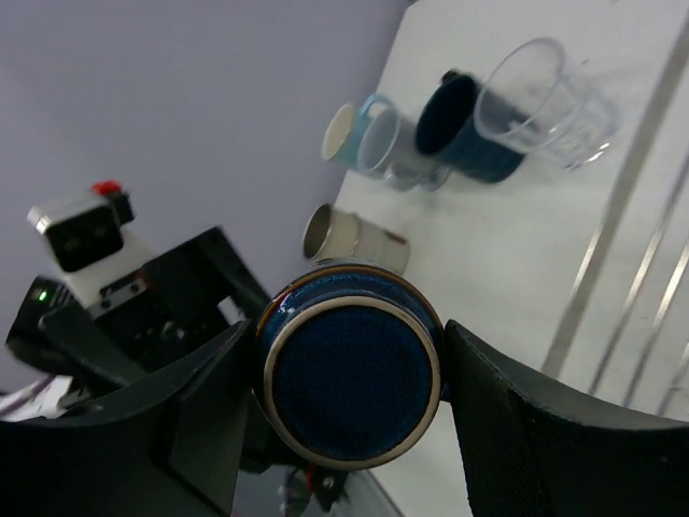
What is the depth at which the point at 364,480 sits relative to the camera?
49.2cm

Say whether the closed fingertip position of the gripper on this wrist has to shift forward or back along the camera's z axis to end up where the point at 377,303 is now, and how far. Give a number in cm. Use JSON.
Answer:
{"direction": "back", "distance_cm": 3.7}

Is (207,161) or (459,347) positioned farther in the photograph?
(207,161)

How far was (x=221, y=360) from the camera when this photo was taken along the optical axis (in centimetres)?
10.1

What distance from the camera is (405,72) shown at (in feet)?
2.346

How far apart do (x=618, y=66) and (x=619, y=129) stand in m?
0.064

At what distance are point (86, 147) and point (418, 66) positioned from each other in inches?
21.44

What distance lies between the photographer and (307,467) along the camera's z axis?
1.879 ft

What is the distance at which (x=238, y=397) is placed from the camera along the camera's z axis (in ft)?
0.375

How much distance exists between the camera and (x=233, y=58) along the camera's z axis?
727mm

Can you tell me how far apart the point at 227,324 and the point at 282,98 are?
59.3 cm

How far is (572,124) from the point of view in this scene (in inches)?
13.06

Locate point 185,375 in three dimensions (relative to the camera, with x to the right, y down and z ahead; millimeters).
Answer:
(-36, 24, 90)

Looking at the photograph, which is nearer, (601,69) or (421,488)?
(601,69)

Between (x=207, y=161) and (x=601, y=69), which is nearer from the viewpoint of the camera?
(x=601, y=69)

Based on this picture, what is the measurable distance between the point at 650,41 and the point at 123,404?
1.451 ft

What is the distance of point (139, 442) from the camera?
0.062 m

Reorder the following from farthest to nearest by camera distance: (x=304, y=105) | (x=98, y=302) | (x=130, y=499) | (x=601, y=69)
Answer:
1. (x=304, y=105)
2. (x=601, y=69)
3. (x=98, y=302)
4. (x=130, y=499)

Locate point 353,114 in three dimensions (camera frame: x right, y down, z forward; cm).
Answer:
(0.1, -20.0, 56.3)

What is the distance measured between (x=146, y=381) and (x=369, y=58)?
2.825 feet

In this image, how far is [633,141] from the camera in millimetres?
330

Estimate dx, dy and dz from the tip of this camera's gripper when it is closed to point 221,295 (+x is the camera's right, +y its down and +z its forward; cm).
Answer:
(-9.0, 0.3, 14.3)

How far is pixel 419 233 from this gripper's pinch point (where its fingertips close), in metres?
0.410

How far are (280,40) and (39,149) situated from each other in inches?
16.97

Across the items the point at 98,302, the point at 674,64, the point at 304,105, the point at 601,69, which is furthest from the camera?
the point at 304,105

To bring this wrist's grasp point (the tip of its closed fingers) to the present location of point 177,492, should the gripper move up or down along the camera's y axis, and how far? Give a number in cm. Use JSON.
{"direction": "down", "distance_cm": 2.4}

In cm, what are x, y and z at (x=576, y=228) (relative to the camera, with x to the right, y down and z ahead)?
(18.6, -3.0, 35.1)
